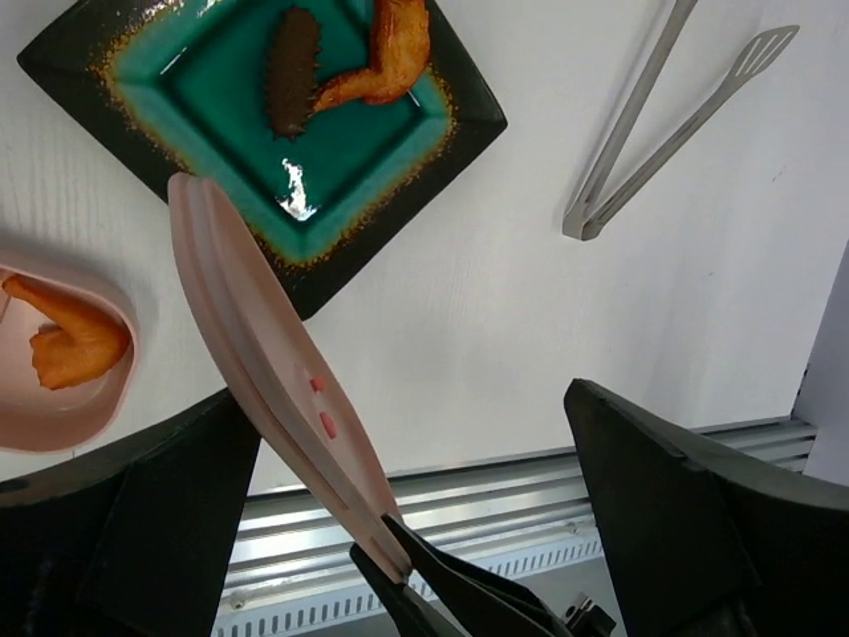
Someone ordered these by distance from the lens, farthest first: the lid at (259, 385), then the orange shrimp at (385, 53). Is that correct or wrong?
wrong

If the gripper must move toward the lid at (259, 385), should it shift left or right in this view?
left

